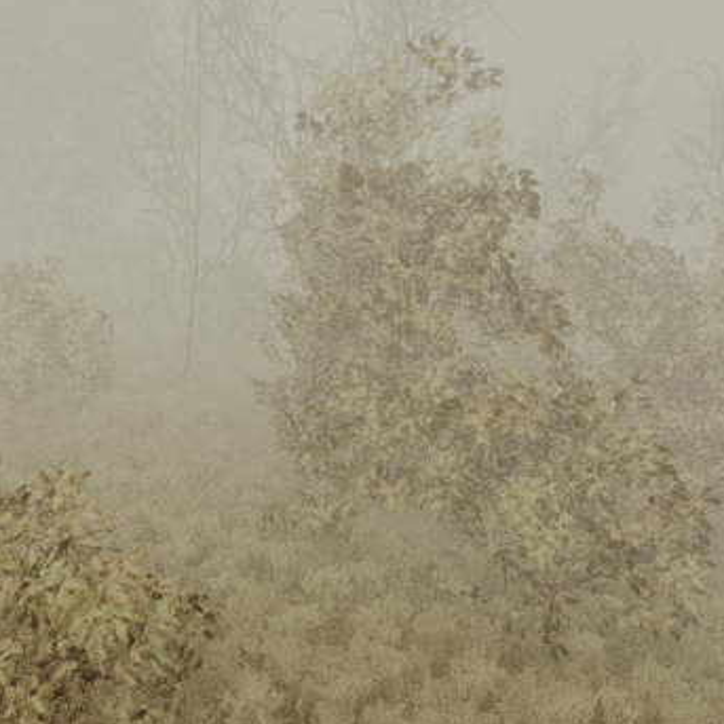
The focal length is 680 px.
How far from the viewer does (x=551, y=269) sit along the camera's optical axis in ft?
37.8

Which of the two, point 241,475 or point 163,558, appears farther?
point 241,475

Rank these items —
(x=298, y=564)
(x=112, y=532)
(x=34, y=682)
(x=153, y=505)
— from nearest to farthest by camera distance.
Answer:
(x=34, y=682)
(x=112, y=532)
(x=298, y=564)
(x=153, y=505)

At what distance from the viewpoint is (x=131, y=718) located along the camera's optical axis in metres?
4.22

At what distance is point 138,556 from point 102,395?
9.51 metres

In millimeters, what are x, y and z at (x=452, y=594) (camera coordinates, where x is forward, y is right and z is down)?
(8384, 991, 2681)

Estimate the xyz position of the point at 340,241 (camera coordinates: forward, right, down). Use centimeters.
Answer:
(789, -28, -143)

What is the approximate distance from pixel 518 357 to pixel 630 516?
24.4 feet

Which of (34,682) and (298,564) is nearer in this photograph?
(34,682)

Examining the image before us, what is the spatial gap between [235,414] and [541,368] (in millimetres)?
5760

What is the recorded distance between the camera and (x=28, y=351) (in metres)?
12.5

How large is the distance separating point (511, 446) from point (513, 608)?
2.05 metres

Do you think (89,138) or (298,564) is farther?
(89,138)

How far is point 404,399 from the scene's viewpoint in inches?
350

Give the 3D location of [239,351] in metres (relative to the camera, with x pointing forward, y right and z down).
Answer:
(18.60, -3.50, -0.34)

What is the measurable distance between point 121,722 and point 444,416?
4673mm

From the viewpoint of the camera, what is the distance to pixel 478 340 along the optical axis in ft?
40.0

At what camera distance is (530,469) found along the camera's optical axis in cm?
866

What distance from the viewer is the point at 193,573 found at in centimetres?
821

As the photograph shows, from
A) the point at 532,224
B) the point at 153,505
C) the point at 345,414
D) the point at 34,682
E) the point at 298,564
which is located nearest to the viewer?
the point at 34,682

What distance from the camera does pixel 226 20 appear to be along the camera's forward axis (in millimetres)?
10310

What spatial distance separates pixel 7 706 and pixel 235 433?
30.0 feet

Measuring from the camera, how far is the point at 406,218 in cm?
784
